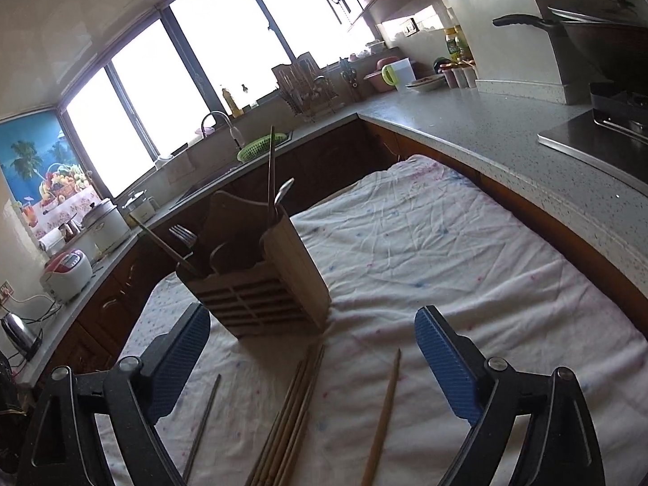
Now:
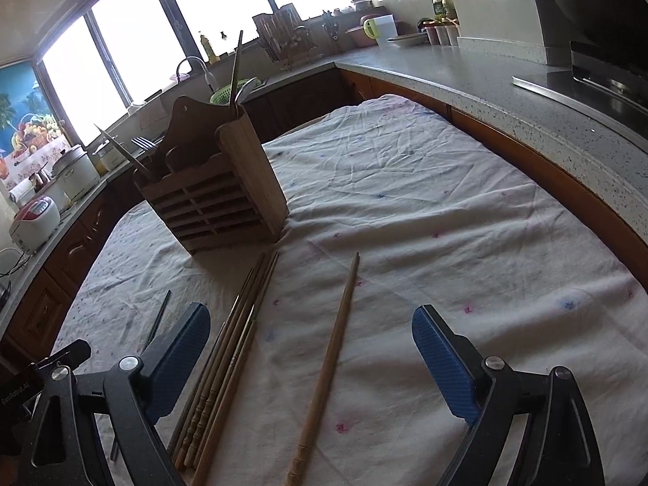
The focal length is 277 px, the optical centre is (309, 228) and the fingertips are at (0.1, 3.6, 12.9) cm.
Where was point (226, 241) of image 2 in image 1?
[272, 330]
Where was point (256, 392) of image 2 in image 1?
[311, 474]
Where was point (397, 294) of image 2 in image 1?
[434, 389]
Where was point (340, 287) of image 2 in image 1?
[384, 382]
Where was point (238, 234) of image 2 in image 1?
[284, 326]
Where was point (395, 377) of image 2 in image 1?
[430, 461]
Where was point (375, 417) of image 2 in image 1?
out of view
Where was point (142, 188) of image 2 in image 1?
[187, 284]
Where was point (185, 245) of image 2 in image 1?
[231, 331]
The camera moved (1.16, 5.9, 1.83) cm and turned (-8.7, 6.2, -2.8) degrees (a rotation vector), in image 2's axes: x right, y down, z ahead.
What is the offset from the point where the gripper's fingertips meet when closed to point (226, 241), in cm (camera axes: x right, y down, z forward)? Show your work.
Match in image 1: (272, 330)
Lens distortion: too large to triangulate
Depth ~ 31.5 cm
Right of the camera ~ -9.8 cm
Down from the camera ~ 1.5 cm
Offset = (right, down, depth) - fingertips = (-9.8, 1.5, 31.5) - (0.1, 3.6, 12.9) = (-9.9, -2.1, 18.6) cm
Between the fingers? no
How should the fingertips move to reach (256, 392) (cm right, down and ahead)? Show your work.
Match in image 1: (311, 474)
Lens distortion: too large to triangulate
Depth ~ 17.2 cm
Right of the camera ~ -3.9 cm
Down from the camera ~ 11.9 cm
Offset = (right, down, depth) - fingertips = (-3.9, 11.9, 17.2) - (0.1, 3.6, 12.9) = (-4.0, 8.3, 4.3) cm
Between the fingers? no
